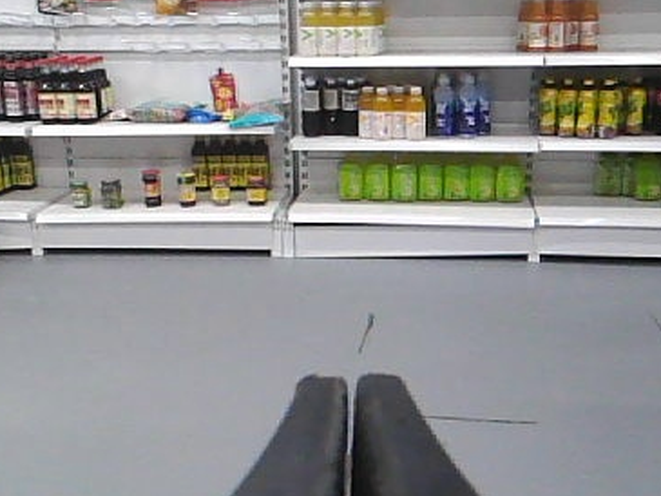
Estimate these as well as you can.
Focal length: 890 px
Need depth of the spot at pixel (627, 207) from the camera. Roughly is fine. Spell it out.
Answer: three hundred twenty-seven centimetres
Estimate depth: the spot at pixel (198, 125). Roughly is fine. Spell it out.
Answer: three hundred twenty-four centimetres
Let me know the depth of the spot at pixel (163, 267). Roughly is fine. Spell it out.
Answer: three hundred twenty centimetres
Camera distance of the spot at pixel (401, 145)? Roughly is fine. Spell it out.
Answer: three hundred seventeen centimetres
Quick one: the spot at pixel (169, 263) nearer the lens than the spot at pixel (299, 491)?
Answer: no
